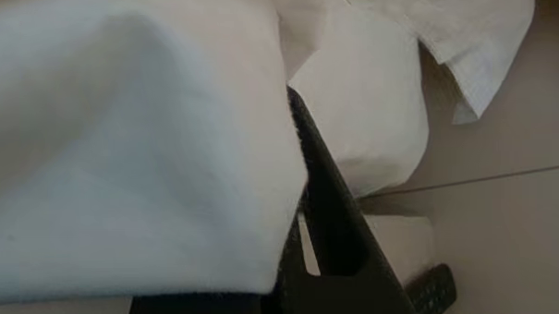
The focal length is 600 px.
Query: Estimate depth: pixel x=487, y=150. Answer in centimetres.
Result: 75.7 cm
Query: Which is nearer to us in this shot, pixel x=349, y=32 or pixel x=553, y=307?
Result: pixel x=349, y=32
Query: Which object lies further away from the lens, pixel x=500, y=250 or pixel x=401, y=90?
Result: pixel x=500, y=250
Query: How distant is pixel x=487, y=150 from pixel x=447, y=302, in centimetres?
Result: 18.7 cm
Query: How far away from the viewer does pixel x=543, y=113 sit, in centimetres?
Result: 72.9 cm
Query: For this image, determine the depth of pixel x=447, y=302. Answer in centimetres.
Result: 71.7 cm
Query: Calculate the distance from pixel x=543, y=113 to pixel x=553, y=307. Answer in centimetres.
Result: 21.5 cm
